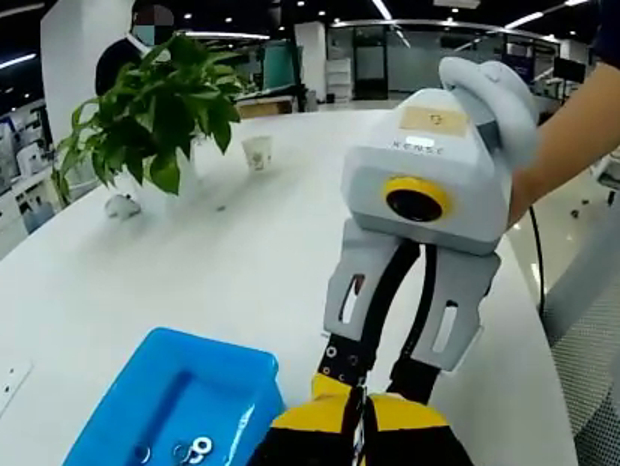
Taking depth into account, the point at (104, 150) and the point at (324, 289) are 429 millimeters apart.
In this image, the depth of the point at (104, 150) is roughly 439 millimeters.
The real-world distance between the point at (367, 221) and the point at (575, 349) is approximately 253 millimeters.
